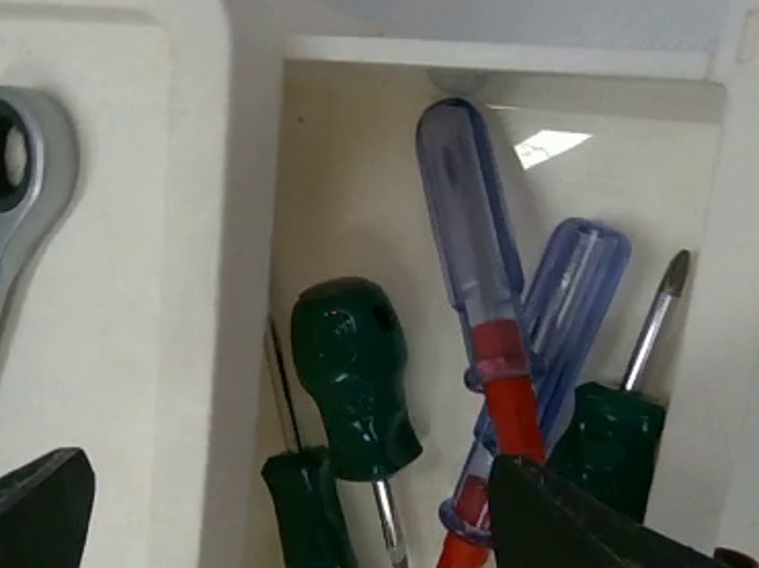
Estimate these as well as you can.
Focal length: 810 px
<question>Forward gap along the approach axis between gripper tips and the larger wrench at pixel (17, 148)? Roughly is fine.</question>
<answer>The gripper's remaining advance to be level with the larger wrench at pixel (17, 148) is 4 in.</answer>
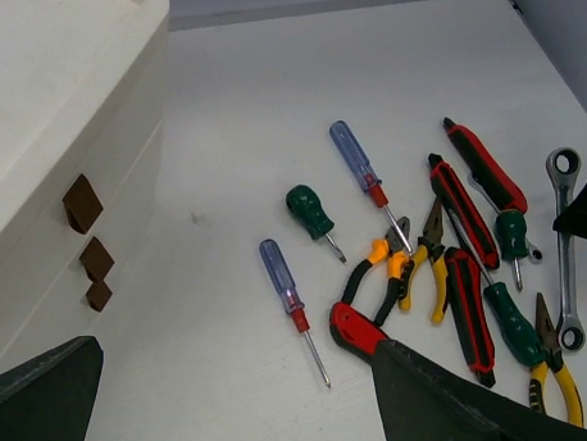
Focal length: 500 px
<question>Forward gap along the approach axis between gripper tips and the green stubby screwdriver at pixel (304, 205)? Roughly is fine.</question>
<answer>The gripper's remaining advance to be level with the green stubby screwdriver at pixel (304, 205) is 13 in.</answer>
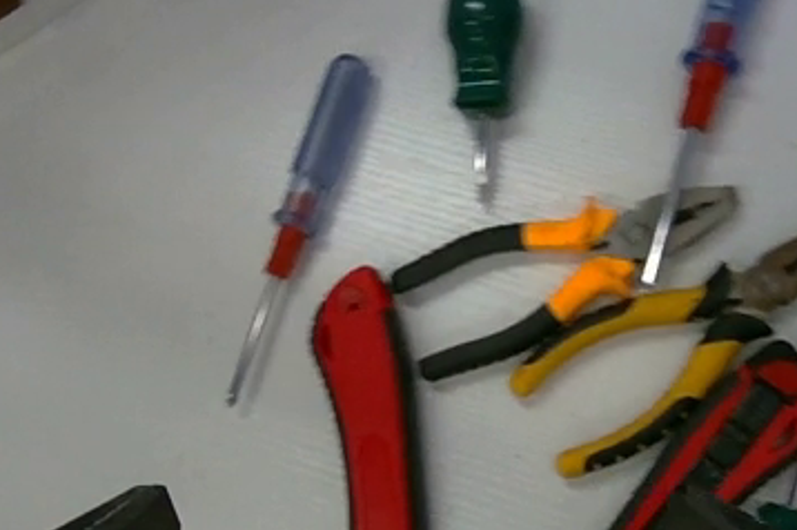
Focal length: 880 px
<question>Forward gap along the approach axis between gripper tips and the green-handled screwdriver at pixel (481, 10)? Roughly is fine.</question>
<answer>The gripper's remaining advance to be level with the green-handled screwdriver at pixel (481, 10) is 10 in.</answer>
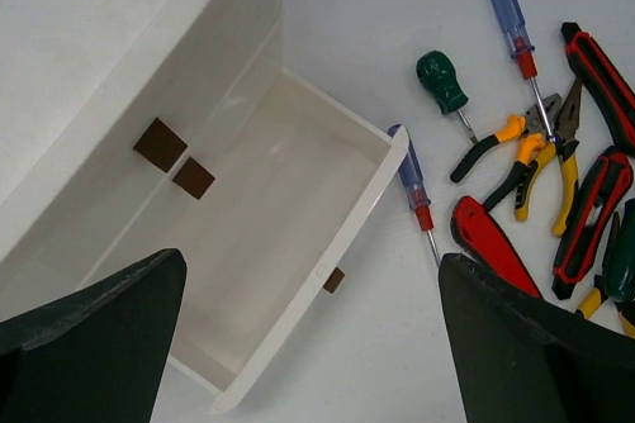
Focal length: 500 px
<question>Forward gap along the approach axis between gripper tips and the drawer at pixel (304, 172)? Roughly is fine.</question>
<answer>The gripper's remaining advance to be level with the drawer at pixel (304, 172) is 9 in.</answer>
